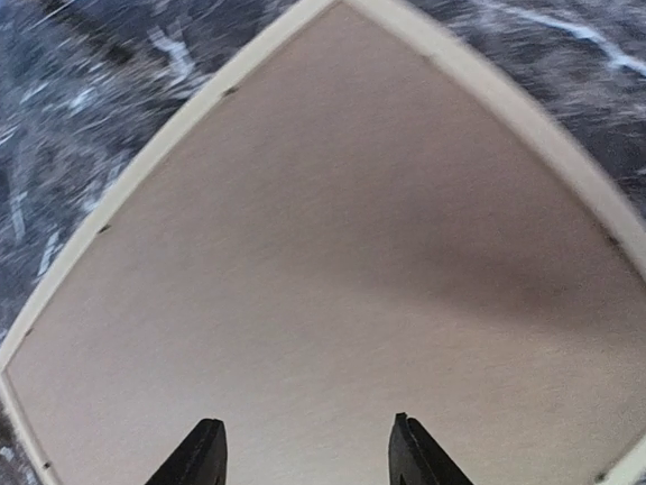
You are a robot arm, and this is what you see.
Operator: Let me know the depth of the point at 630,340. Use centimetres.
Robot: 15.0 centimetres
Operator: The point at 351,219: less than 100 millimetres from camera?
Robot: nope
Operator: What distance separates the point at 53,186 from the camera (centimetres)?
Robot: 28.3 centimetres
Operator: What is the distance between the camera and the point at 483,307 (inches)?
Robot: 6.8 inches
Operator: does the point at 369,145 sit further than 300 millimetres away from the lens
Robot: nope
